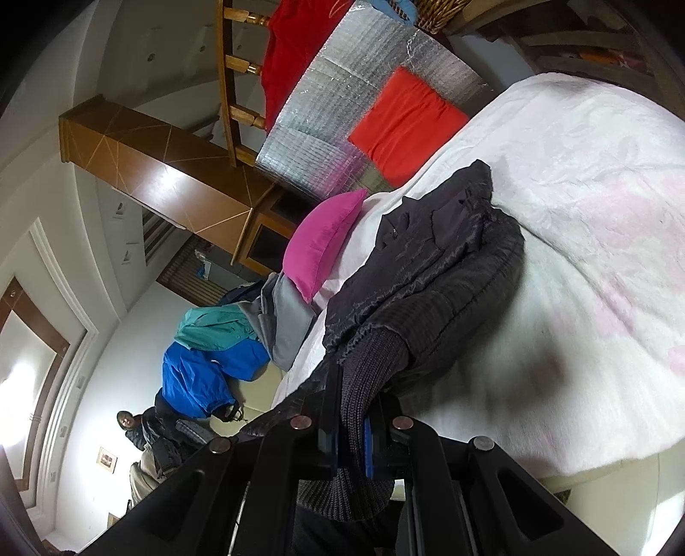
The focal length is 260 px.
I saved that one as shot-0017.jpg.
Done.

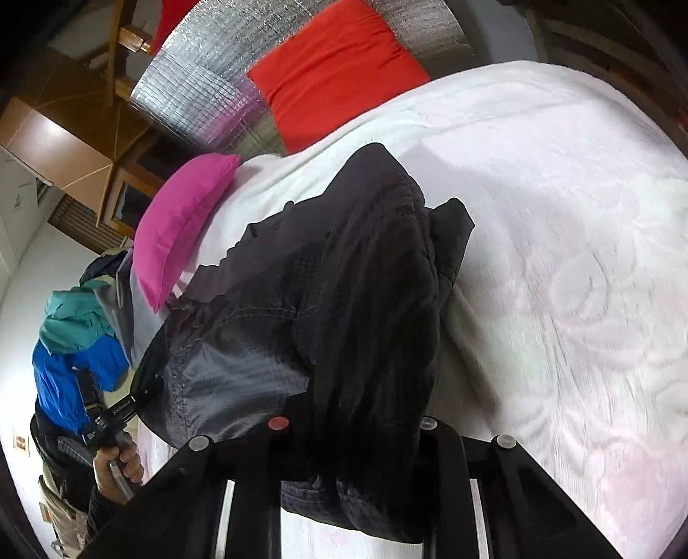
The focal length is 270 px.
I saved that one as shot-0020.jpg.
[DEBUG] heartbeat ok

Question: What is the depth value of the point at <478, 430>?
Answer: Its depth is about 0.14 m.

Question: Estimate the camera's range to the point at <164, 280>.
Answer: Looks like 0.50 m.

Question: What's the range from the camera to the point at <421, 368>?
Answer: 0.09 m, roughly.

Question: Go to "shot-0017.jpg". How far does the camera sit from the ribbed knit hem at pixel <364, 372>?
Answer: Roughly 0.11 m from the viewpoint.

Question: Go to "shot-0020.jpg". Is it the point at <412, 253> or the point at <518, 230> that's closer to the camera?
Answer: the point at <412, 253>

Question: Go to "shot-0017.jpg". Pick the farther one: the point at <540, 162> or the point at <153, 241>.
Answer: That would be the point at <153, 241>.

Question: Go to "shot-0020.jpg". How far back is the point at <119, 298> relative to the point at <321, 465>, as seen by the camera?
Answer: My estimate is 0.55 m.

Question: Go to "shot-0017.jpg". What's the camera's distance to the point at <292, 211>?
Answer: The camera is 1.23 m from the point at <292, 211>.

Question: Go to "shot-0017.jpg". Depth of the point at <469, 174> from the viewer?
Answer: 0.39 m from the camera.

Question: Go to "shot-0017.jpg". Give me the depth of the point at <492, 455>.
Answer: 0.06 m, roughly.

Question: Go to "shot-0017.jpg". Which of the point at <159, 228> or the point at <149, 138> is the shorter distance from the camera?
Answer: The point at <149, 138>, it seems.

